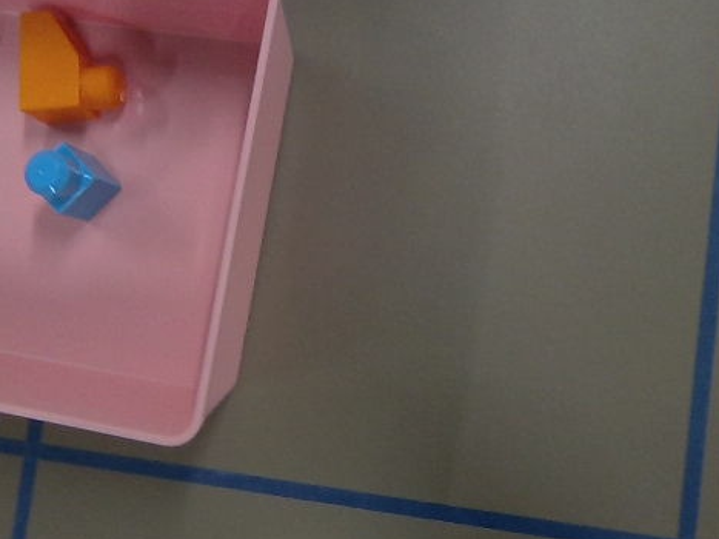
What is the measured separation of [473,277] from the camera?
0.430 meters

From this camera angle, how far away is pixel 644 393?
1.379ft

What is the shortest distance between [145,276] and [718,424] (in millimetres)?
349

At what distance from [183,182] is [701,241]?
1.025ft

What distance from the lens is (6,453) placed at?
1.463 ft

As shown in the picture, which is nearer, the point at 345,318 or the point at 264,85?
the point at 264,85

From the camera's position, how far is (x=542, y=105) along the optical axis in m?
0.431

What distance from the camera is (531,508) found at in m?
0.422

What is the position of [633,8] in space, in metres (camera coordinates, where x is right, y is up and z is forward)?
(0.166, 0.158, 0.429)

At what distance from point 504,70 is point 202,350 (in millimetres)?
252

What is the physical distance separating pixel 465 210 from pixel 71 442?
0.929 feet

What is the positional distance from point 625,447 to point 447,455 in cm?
10.2

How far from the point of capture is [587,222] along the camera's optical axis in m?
0.426

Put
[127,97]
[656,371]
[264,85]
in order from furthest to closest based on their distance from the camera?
[127,97] → [656,371] → [264,85]

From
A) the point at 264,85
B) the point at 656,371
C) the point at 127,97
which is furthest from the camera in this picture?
the point at 127,97

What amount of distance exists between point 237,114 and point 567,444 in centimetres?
28.0

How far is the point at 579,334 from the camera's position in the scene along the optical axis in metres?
0.424

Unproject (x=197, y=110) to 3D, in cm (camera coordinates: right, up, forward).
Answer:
(-10.3, 10.1, 44.4)

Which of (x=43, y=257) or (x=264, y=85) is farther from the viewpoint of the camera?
(x=43, y=257)

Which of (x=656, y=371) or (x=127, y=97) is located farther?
(x=127, y=97)

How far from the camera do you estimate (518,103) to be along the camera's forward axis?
432 mm

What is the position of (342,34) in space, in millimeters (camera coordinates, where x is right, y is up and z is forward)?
(-11, 148, 441)

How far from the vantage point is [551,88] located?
43.1cm
